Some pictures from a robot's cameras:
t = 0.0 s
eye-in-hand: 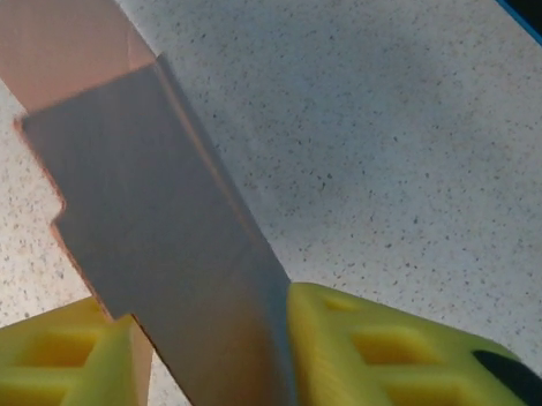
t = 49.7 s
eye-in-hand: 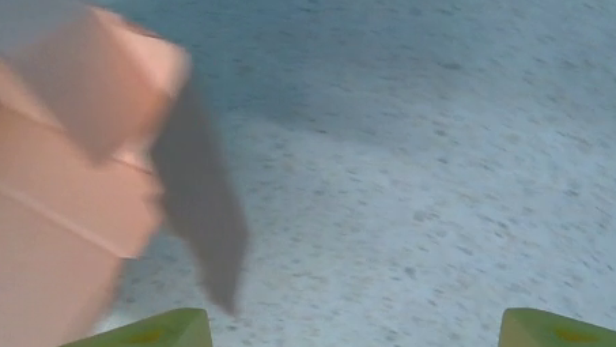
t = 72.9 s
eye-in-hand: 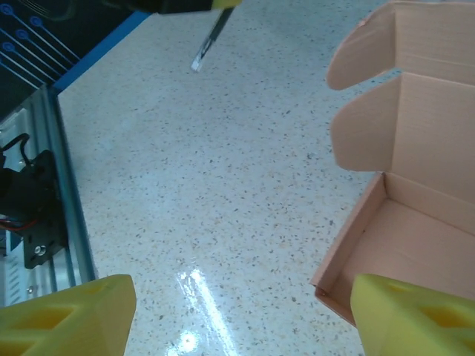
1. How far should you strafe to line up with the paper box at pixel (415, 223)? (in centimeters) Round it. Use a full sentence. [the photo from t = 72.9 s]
The horizontal offset in the image from the tool tip to the paper box at pixel (415, 223) is 14 cm right.
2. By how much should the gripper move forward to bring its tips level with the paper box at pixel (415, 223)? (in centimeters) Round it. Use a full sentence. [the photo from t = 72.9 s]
The forward offset of the paper box at pixel (415, 223) from the gripper's fingertips along the gripper's axis is 13 cm.
